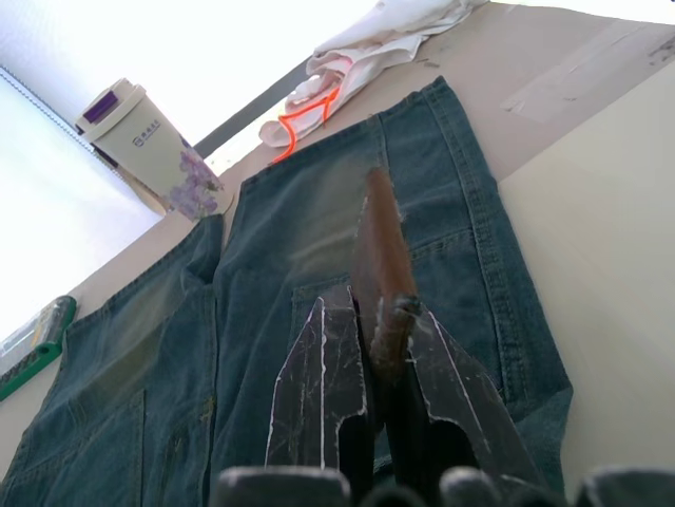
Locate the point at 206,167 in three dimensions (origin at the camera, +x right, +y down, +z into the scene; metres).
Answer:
(-0.171, -0.112, 0.530)

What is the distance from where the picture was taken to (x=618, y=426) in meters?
0.174

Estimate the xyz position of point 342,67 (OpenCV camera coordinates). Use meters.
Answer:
(0.004, -0.247, 0.544)

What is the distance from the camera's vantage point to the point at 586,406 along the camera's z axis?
18.4cm

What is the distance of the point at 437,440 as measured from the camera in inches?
2.39

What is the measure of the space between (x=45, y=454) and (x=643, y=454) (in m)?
0.481

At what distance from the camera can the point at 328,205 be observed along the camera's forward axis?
1.309 feet

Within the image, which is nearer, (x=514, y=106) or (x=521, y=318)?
(x=521, y=318)

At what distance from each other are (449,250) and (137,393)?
0.997ft

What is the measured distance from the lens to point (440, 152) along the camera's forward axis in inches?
14.06

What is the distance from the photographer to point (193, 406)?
31.2 cm

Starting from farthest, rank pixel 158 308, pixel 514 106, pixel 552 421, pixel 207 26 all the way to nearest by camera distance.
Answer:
pixel 207 26 → pixel 158 308 → pixel 514 106 → pixel 552 421

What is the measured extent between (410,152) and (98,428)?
38.3cm

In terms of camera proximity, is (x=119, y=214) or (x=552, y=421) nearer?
(x=552, y=421)

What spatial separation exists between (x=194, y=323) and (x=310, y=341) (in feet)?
1.085

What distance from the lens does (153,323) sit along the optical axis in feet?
1.460

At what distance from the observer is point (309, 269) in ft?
1.144

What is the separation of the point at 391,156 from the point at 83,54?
639 millimetres

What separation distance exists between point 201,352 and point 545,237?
276 mm

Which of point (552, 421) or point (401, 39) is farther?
point (401, 39)

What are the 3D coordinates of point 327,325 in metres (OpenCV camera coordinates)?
(-0.002, 0.013, 0.074)

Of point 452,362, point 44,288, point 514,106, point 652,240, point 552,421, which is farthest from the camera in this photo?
point 44,288

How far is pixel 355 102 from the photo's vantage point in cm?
52.4
